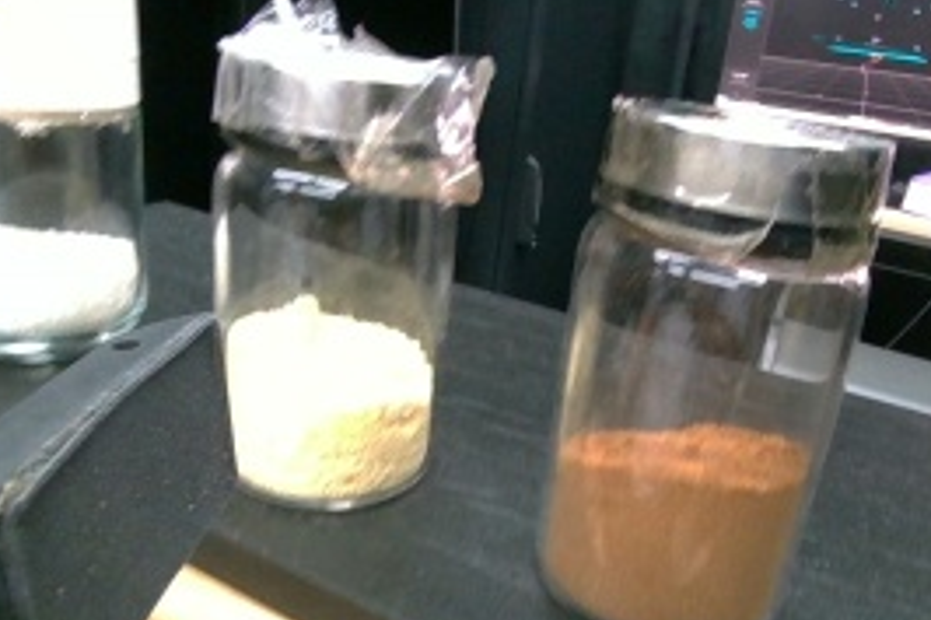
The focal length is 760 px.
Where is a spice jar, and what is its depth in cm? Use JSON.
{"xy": [726, 243], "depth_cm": 13.1}
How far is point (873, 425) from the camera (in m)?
0.27
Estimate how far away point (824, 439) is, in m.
0.15
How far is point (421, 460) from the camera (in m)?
0.21
